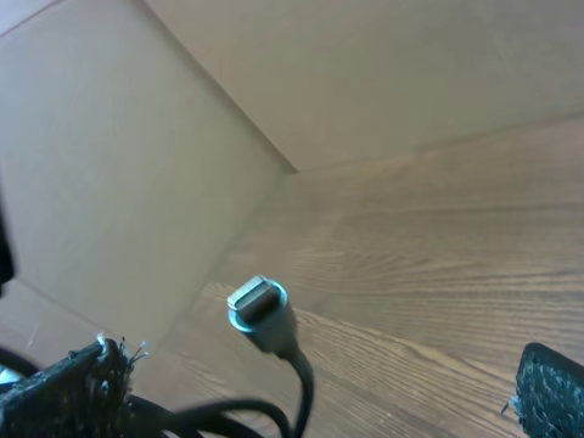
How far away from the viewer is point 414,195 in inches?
25.75

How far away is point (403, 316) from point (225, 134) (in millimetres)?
751

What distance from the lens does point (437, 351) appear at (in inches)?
16.75

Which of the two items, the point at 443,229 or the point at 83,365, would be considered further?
the point at 443,229

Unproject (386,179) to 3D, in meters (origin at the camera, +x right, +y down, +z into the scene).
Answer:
(0.184, -0.077, 0.755)

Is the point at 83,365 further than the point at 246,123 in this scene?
No

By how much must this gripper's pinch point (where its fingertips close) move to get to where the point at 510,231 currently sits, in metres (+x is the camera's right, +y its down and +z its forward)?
(0.259, -0.019, 0.366)

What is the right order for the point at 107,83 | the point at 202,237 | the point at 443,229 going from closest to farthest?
the point at 443,229
the point at 107,83
the point at 202,237

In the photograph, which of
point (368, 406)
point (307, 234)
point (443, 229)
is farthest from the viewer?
point (307, 234)

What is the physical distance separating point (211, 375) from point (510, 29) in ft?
2.360

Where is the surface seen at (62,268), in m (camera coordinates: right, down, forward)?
(-0.487, 0.105, 0.886)

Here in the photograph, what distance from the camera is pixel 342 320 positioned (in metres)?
0.572

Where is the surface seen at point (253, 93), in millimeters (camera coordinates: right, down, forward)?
(-89, -300, 951)

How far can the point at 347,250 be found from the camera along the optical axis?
2.258 ft

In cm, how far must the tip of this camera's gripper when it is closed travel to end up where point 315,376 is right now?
47.7

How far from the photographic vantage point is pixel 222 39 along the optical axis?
2.813ft

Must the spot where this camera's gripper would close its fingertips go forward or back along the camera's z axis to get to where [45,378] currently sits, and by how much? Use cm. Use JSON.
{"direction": "back", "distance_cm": 2.0}

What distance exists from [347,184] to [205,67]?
0.465 metres

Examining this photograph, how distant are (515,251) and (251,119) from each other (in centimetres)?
79.2

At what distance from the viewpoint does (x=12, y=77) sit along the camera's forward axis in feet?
2.793

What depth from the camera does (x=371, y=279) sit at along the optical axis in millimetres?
586

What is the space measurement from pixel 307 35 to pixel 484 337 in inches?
22.46

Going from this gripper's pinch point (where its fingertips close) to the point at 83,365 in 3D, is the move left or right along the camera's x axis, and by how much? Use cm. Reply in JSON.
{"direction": "left", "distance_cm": 4.9}

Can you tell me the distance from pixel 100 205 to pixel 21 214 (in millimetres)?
144

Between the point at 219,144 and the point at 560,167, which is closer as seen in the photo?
the point at 560,167

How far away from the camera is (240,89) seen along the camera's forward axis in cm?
97.3

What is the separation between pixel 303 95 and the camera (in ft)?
2.767
